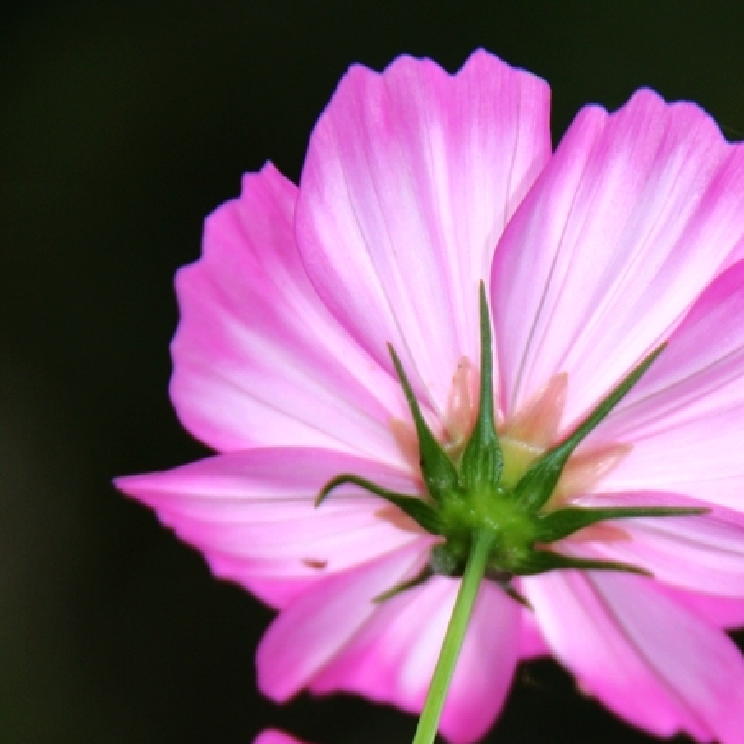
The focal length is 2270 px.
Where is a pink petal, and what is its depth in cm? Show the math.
Position in the image: (417, 202)
Endpoints: (378, 357), (478, 51)
Size in pixels = sqrt((478 - 378)^2 + (357 - 51)^2) = 322 px
Actual size ≈ 3.0 cm
Distance = focal length * actual size / size in pixels = 2270 * 3.0 / 322 = 21.1 cm
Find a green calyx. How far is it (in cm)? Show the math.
Position in the image: (501, 490)
Endpoints: (335, 477), (695, 513)
Size in pixels = sqrt((695 - 335)^2 + (513 - 477)^2) = 362 px
Actual size ≈ 3.5 cm
Distance = focal length * actual size / size in pixels = 2270 * 3.5 / 362 = 21.9 cm
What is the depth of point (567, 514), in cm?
21.9
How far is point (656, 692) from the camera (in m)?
0.239
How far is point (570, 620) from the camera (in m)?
0.238
